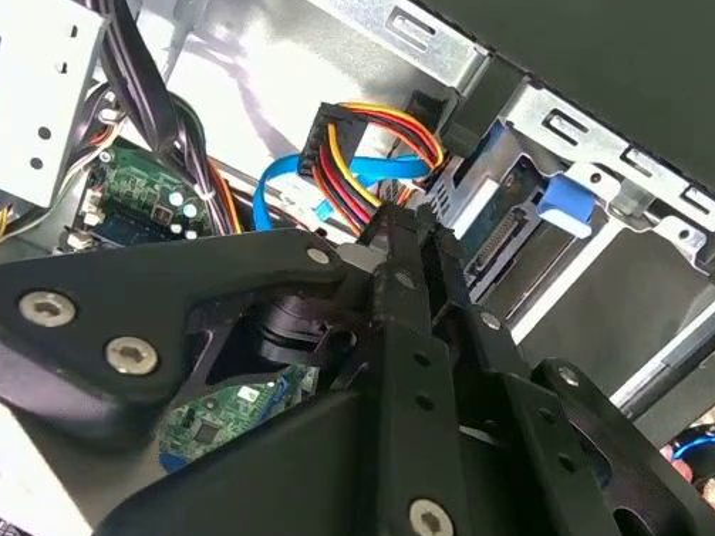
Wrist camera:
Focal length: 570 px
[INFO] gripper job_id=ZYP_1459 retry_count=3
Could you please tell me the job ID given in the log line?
ZYP_1459
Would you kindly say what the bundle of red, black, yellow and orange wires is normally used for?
Supplying power to computer components.
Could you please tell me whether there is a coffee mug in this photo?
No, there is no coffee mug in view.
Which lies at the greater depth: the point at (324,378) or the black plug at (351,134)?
the black plug at (351,134)
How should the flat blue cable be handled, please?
Please hold it gently and avoid creasing it or pulling hard on it.
